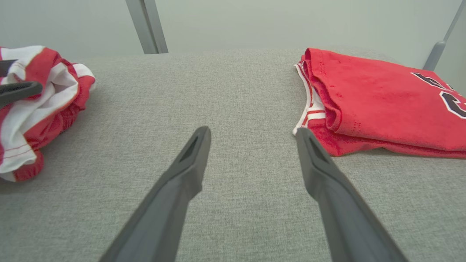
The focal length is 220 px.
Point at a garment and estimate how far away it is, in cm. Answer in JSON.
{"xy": [8, 134], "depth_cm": 15.4}
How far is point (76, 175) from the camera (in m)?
0.184
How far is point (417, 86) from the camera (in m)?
0.242
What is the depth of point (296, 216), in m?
0.158
